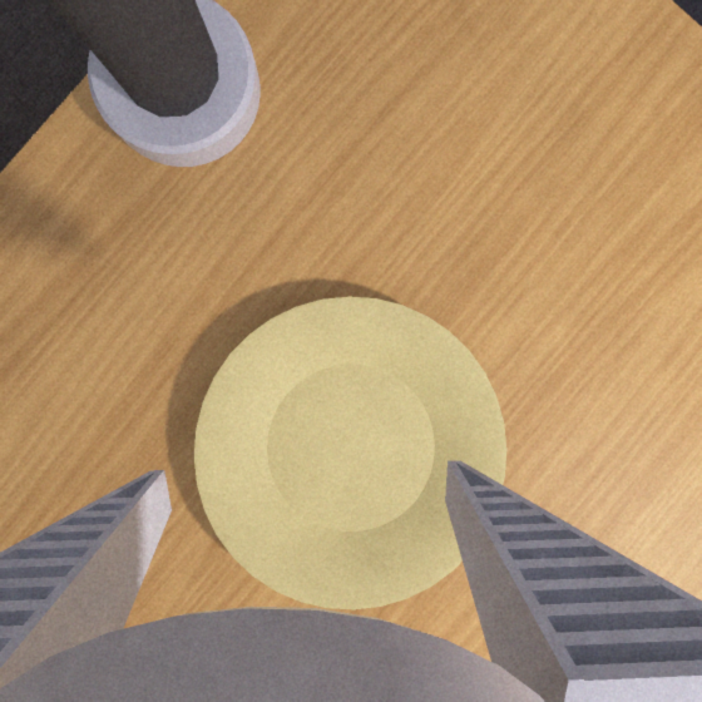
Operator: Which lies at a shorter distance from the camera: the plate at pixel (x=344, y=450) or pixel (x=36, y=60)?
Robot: plate at pixel (x=344, y=450)
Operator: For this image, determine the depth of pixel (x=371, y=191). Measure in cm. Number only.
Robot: 26.7
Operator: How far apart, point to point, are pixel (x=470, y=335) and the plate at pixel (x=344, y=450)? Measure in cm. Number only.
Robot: 10.1
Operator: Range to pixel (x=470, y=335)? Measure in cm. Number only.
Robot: 26.9
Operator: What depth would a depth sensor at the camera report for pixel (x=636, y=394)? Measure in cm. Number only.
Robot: 27.2
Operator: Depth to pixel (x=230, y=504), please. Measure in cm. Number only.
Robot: 25.0
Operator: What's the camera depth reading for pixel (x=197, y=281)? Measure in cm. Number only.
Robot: 26.4
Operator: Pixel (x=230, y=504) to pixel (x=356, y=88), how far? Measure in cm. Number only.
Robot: 25.0
